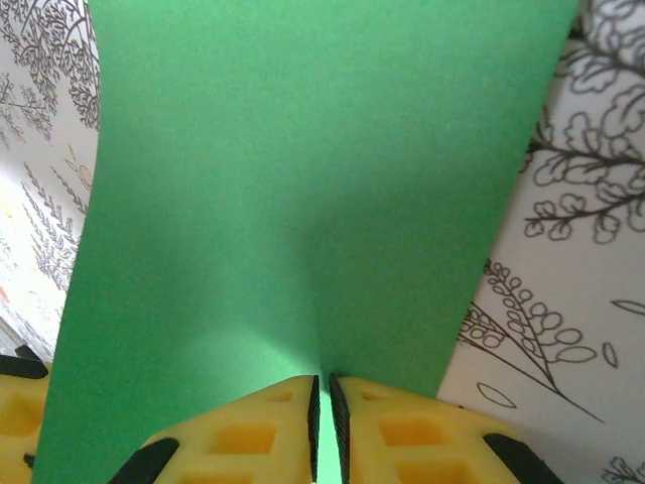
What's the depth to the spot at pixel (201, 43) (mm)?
~72 mm
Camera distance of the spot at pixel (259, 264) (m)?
~0.090 m
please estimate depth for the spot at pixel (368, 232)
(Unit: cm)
~6.7 cm
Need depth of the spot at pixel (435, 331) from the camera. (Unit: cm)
~6.7 cm
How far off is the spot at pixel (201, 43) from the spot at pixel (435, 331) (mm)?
~66 mm
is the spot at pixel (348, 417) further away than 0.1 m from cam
No
